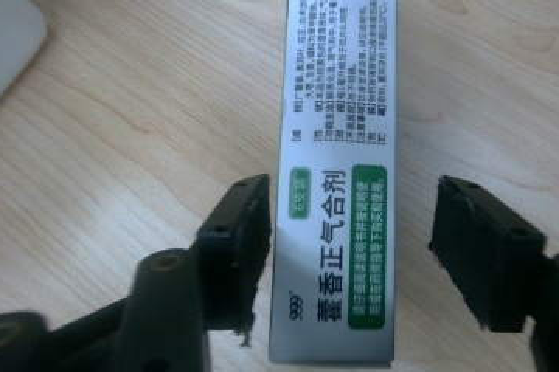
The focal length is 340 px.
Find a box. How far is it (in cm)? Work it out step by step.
Position in the image: (334, 250)
Edges: (280, 181), (393, 182)
Apparent size = √((393 - 280)² + (182 - 181)²) = 113 px
True size ≈ 3.2 cm
Distance from the camera = focal length · true size / apparent size = 340 · 3.2 / 113 = 9.6 cm
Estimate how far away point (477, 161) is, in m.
0.172
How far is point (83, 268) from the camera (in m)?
0.165
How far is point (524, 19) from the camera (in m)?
0.181
